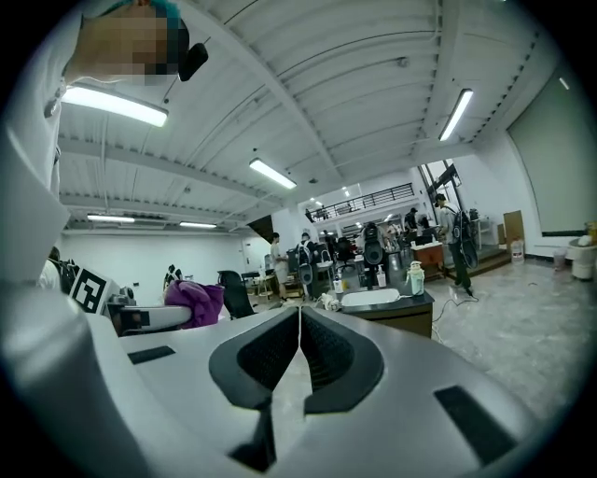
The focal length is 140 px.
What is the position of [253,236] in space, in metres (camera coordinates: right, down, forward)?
(-1.739, -0.079, 5.190)

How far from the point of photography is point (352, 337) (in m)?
0.061

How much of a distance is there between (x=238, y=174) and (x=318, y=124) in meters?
1.721

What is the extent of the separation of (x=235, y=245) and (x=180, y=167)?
400.2 centimetres

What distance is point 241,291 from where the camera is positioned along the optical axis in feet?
4.162

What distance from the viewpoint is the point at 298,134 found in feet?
6.064

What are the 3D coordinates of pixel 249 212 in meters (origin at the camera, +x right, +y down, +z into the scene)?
(-1.672, -0.886, 4.561)

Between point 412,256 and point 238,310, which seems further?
point 412,256

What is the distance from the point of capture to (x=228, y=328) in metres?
0.067

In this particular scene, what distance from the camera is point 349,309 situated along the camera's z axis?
862mm

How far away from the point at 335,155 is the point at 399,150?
1537 millimetres

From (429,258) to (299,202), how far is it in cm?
349.1

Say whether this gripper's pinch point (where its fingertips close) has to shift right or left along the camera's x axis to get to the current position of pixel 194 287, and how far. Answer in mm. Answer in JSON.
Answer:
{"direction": "left", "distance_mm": 146}

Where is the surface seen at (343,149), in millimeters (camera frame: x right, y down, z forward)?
(835, -1675, 2348)

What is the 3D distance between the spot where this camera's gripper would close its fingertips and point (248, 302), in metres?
1.417

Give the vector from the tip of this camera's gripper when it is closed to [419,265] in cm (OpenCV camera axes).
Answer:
(78.3, 12.1, 64.2)

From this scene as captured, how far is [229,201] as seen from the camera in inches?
141.12

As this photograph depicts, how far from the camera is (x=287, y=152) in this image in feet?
7.270

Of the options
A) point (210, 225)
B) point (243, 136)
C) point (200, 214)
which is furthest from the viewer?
point (210, 225)

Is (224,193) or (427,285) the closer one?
(427,285)

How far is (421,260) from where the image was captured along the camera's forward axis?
2.401 meters

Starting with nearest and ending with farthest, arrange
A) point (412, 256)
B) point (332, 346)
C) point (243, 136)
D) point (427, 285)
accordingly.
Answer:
point (332, 346) → point (243, 136) → point (427, 285) → point (412, 256)

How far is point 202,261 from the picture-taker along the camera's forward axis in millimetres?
4475

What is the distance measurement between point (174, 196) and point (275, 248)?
2.727 metres

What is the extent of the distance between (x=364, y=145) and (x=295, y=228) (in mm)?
2694

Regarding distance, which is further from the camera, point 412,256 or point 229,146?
point 412,256

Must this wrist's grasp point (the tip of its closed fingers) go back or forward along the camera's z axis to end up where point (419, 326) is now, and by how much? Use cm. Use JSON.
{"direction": "forward", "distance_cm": 52.6}
